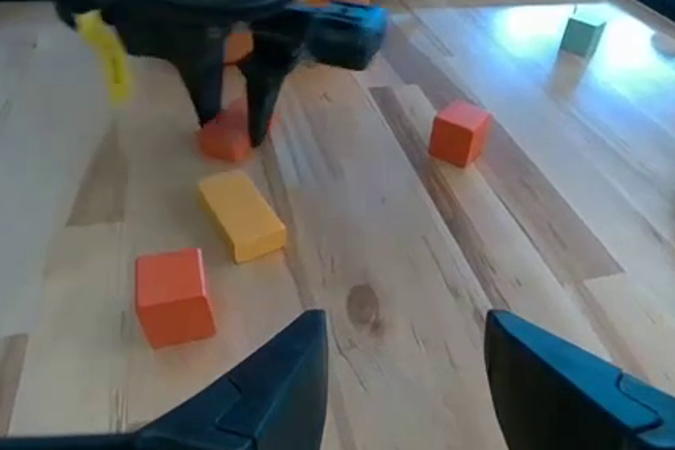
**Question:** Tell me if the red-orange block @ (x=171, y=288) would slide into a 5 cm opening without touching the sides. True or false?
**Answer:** true

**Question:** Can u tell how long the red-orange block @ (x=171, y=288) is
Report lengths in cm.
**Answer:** roughly 4.1 cm

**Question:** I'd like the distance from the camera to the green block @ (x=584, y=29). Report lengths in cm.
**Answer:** roughly 49.0 cm

